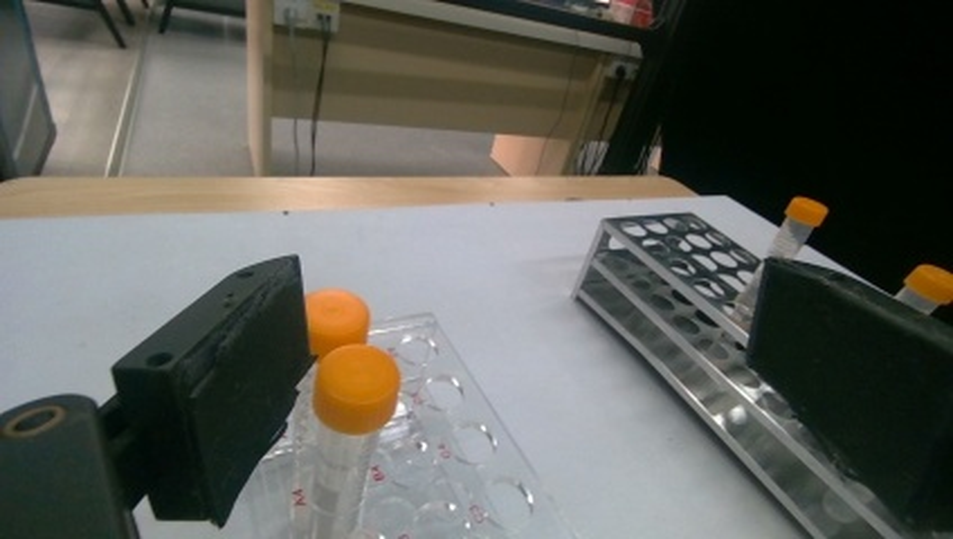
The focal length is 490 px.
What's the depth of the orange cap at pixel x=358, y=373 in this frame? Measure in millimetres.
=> 120 millimetres
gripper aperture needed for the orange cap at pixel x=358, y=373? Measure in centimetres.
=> 2.0 centimetres
